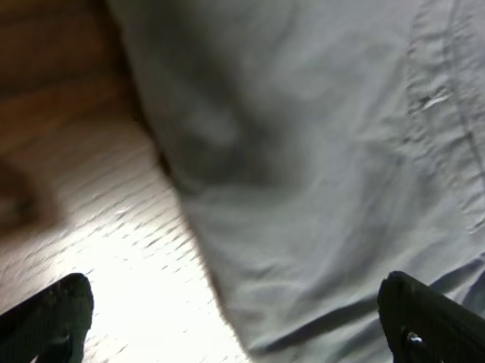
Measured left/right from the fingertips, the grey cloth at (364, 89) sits 5.5 centimeters right.
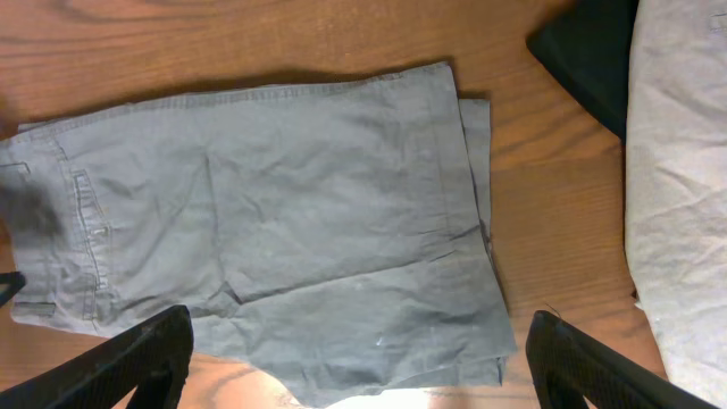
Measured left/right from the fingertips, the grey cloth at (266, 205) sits 10.2 centimeters left.
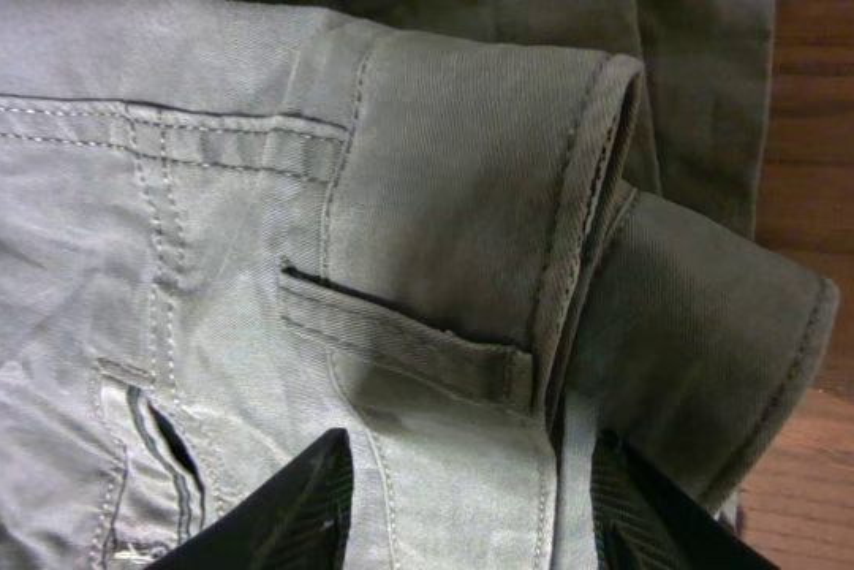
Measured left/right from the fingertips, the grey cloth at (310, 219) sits 3.0 centimeters left.
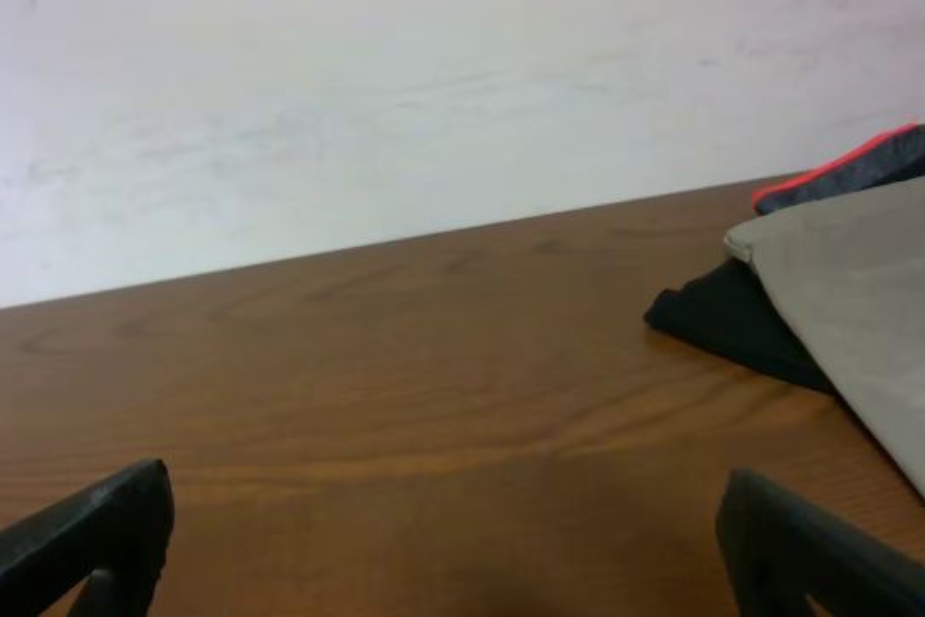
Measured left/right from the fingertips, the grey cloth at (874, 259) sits 29.2 centimeters right.
